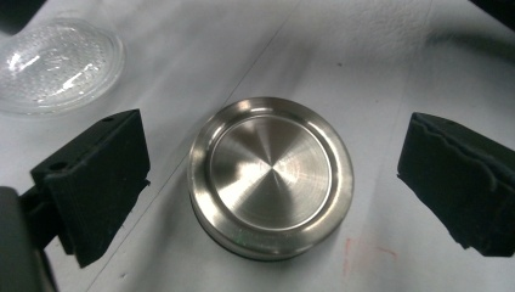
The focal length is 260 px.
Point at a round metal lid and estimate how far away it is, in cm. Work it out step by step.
Location: (271, 179)
Edge pixels: (188, 178), (352, 178)
Apparent size = 352 − 188 = 164 px
Real size ≈ 7.0 cm
Depth = focal length × real size ÷ apparent size = 260 × 7.0 ÷ 164 = 11.1 cm
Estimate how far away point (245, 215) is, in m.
0.103
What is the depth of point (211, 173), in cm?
10.8
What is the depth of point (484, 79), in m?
0.184
